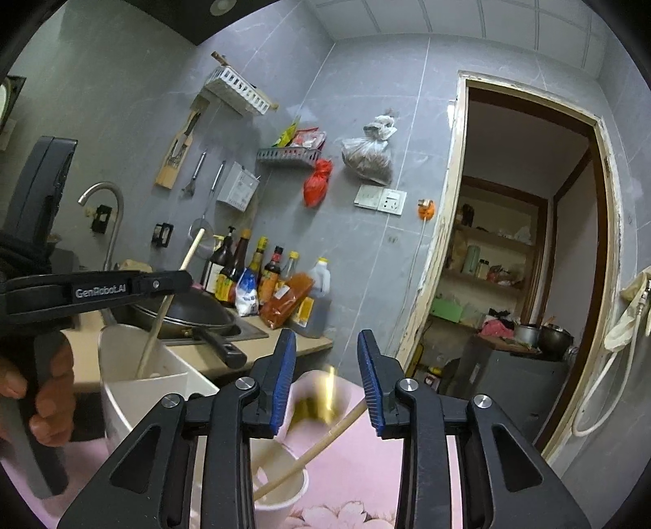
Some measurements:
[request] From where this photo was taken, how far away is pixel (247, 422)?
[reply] The depth is 2.6 in.
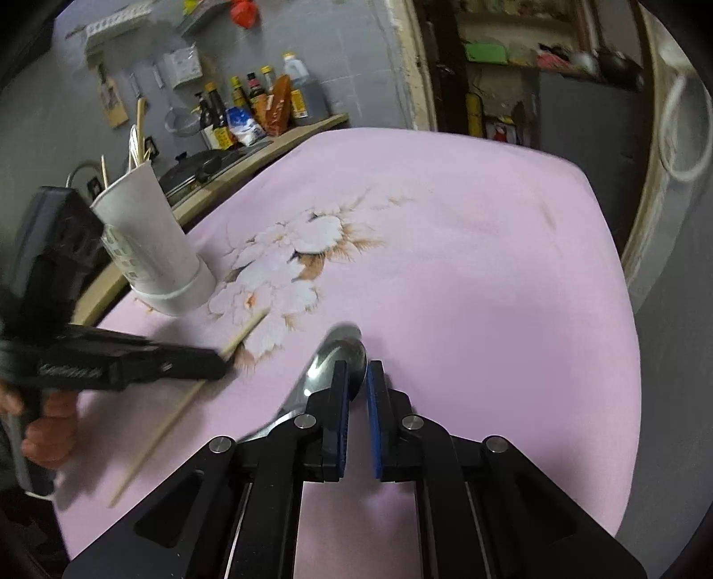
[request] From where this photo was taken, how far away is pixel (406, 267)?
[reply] The depth is 7.2 in.
